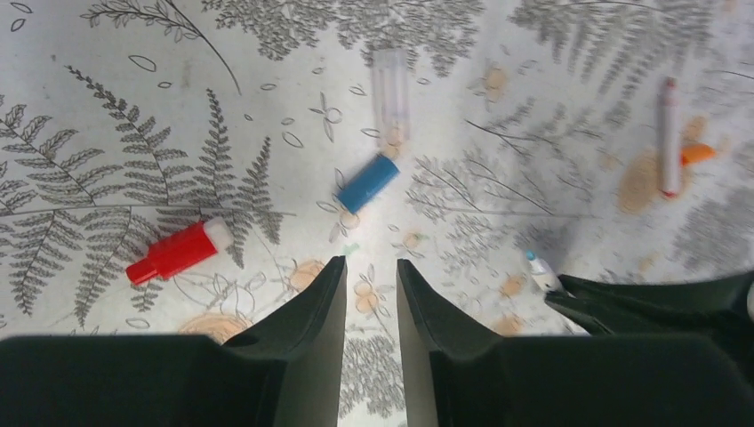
If you removed whichever of the white pen near 671,138 or the red pen near 197,242 is further right in the image, which would remain? Answer: the red pen
To help someone find the red pen near 197,242, should I tell them to look left of the blue cap near 370,181 in the image? Answer: yes
If you number the objects in this photo along a horizontal line so that the blue cap near 370,181 gets a larger number than the white pen near 671,138, do you start counting from the right or left? Answer: right
Cropping slivers off the image's lower edge, which object is lost sooner, the red pen near 197,242 or the white pen near 671,138? Answer: the red pen
